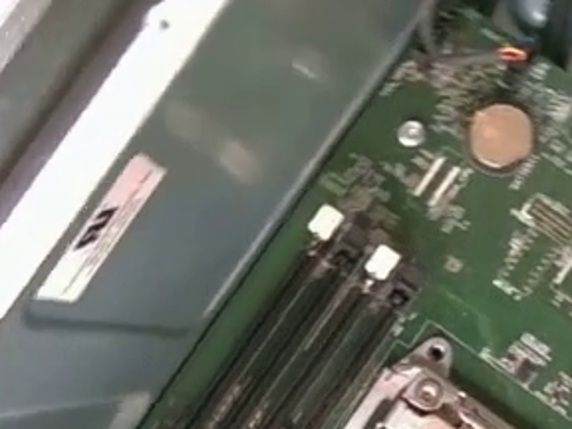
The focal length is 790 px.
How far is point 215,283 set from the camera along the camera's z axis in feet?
0.769

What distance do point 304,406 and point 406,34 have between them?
11.9 cm

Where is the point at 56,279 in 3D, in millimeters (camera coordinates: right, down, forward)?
(-39, 11, 141)

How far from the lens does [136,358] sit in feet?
0.686

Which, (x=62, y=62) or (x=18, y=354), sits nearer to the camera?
(x=62, y=62)

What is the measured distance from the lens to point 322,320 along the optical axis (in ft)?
0.805

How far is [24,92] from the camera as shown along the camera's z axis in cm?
10.8

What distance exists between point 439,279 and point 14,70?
16.3cm

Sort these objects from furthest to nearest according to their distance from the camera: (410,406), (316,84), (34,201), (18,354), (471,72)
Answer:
(471,72)
(410,406)
(316,84)
(18,354)
(34,201)

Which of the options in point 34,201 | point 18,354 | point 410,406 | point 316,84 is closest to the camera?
point 34,201

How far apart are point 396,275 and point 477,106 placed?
0.059 metres

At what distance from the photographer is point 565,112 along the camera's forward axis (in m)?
0.247

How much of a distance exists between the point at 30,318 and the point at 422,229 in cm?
13.8

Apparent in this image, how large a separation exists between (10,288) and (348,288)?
150mm

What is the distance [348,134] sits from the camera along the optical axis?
25.5 centimetres

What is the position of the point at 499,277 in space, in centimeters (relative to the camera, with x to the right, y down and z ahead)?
(6.7, 1.9, 24.2)

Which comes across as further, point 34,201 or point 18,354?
point 18,354

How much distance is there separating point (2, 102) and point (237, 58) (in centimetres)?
5.4

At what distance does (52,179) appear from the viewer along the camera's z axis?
4.19 inches

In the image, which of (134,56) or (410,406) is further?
(410,406)

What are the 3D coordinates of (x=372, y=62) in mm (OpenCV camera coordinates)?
(26, -45, 241)

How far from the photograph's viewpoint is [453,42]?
255 millimetres

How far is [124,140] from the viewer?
0.107 metres
